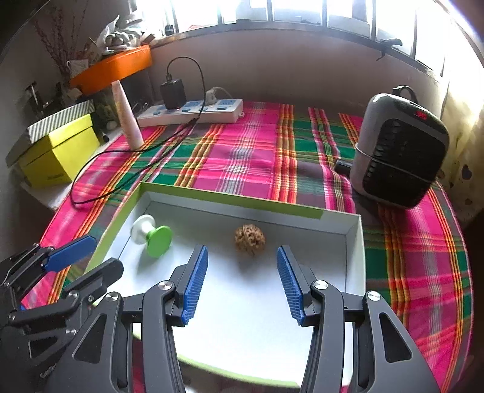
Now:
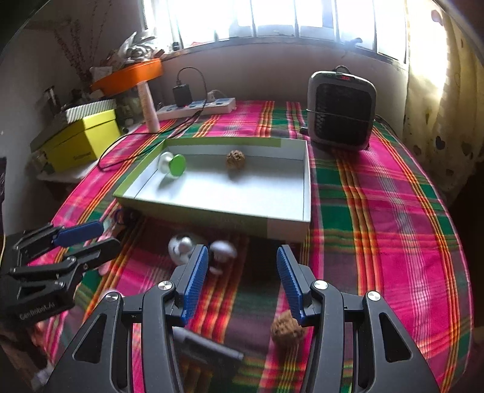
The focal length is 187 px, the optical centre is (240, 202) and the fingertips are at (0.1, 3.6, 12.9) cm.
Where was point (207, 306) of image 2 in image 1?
out of view
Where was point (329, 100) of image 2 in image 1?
[395, 145]
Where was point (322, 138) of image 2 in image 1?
[371, 194]
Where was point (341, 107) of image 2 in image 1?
[407, 158]
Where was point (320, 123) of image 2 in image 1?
[372, 172]
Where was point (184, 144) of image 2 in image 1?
[171, 193]
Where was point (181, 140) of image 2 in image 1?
[165, 186]
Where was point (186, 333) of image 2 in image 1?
out of view
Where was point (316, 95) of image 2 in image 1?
[379, 135]
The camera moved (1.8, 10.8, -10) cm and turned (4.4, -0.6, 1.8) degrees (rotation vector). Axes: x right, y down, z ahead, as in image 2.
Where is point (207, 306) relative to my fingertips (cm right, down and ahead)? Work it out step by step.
In image 1: out of view, so can't triangulate
Depth by eye ≈ 14.3 cm
Right of the camera ≈ -2.8 cm
Down from the camera ≈ 9.1 cm
From the fingertips = (right, down, depth) - fingertips = (-2.8, 9.1, 14.3) - (0.1, 3.6, 12.9) = (-2.9, 5.5, 1.4) cm
Would closing now pinch that exact spot? no
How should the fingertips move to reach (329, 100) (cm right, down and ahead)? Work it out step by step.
In image 1: (395, 145)
Lens distortion: too large to triangulate
Depth by eye ≈ 23.6 cm
Right of the camera ≈ 14.0 cm
Down from the camera ≈ -16.0 cm
From the fingertips = (right, down, depth) - fingertips = (14.0, -16.0, 23.6) - (0.1, 3.6, 12.9) = (13.9, -19.6, 10.7) cm
Would closing now pinch that exact spot? no
